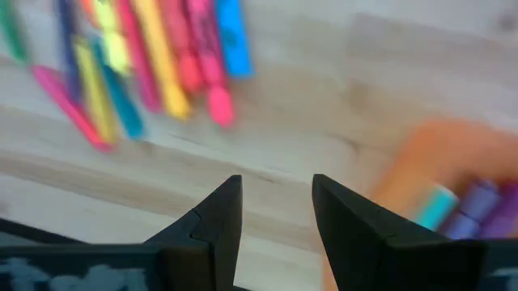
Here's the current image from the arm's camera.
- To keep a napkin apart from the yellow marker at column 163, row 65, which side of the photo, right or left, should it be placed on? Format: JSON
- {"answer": "right"}
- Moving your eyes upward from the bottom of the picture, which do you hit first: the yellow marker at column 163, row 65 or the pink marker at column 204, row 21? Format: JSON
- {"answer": "the yellow marker"}
